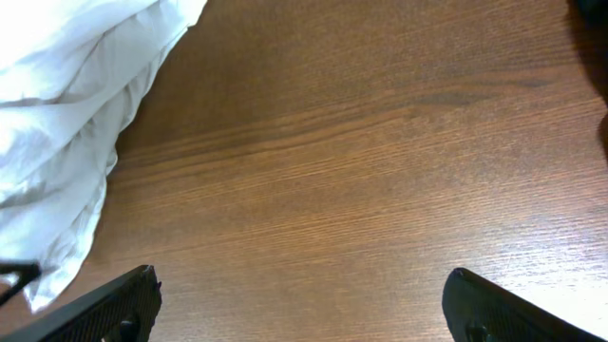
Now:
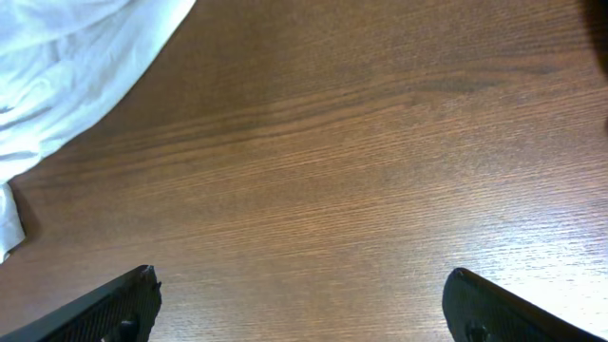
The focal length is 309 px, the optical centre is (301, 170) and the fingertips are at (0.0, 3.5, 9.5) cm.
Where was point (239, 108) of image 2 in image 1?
[246, 123]
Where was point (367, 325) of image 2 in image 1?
[372, 332]
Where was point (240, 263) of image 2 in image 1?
[248, 272]
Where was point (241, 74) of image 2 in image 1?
[249, 91]
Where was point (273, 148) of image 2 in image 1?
[279, 160]
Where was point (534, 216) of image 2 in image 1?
[532, 222]
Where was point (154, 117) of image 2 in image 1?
[166, 132]
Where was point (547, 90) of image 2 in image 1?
[540, 102]
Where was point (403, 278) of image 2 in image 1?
[407, 285]
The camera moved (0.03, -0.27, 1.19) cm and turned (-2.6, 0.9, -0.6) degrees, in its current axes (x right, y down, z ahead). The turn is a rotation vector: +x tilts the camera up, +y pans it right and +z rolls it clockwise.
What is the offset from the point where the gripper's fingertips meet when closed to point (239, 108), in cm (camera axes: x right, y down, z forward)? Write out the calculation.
In image 1: (246, 123)
Lens distortion: small
Corrected for the turn = (246, 123) rotated by (2.6, -0.9, 0.6) degrees = (241, 108)
Shift in x = 241 - 239 = 2 px, too small to triangulate
Depth: about 27.0 cm
Right of the camera = (x - centre x) * depth / focal length = (239 - 301) * 27.0 / 309 = -5.4 cm
Down from the camera = (y - centre y) * depth / focal length = (108 - 170) * 27.0 / 309 = -5.4 cm
Offset = (right, down, depth) - fingertips = (-5.4, -5.4, 27.0) - (0.0, 3.5, 9.5) = (-5.4, -8.9, 17.5) cm
Is that point where the fingertips would close? no
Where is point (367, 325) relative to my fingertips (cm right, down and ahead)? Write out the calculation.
In image 1: (372, 332)
Lens distortion: small
Corrected for the turn = (372, 332) rotated by (2.6, -0.9, 0.6) degrees = (364, 315)
Shift in y = 315 - 325 = -10 px
Pixels from centre = 315 - 170 = 145 px
Depth = (focal length * move down - pixels from centre * move ahead) / shift = (309 * (-0.27) - 145 * 1.19) / (-10) = (-83.43 - 172.55) / (-10) = -255.98 / (-10) = 25.6 cm
Right of the camera: about 5.5 cm
Down from the camera: about 13.0 cm
Offset = (right, down, depth) - fingertips = (5.5, 13.0, 25.6) - (0.0, 3.5, 9.5) = (5.5, 9.5, 16.1) cm
Is that point where the fingertips would close? no
